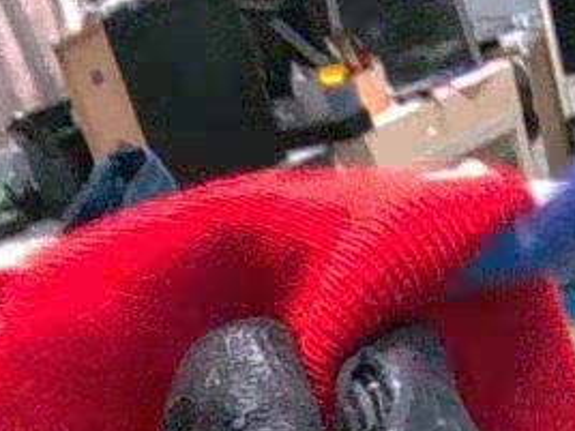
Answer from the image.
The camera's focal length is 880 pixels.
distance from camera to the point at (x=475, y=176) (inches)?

3.8 inches.

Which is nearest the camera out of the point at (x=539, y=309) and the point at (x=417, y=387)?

The point at (x=417, y=387).

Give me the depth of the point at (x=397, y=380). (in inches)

2.9 inches.

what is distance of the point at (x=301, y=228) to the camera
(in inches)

3.7 inches.

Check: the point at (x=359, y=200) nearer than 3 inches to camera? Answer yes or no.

No.

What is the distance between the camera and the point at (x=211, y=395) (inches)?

2.9 inches.

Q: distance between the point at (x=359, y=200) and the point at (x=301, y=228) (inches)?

0.3 inches.

